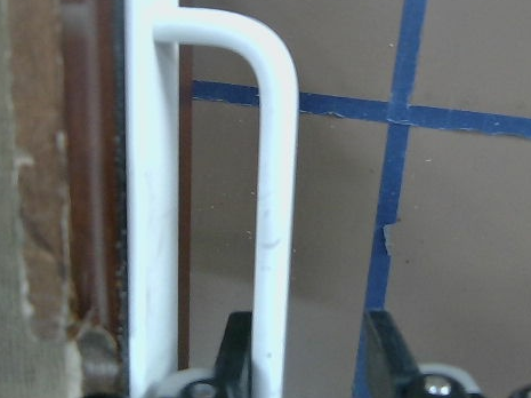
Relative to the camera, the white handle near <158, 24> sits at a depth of 5 inches.
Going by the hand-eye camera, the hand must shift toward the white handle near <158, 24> up.
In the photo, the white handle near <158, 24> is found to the left of the gripper.
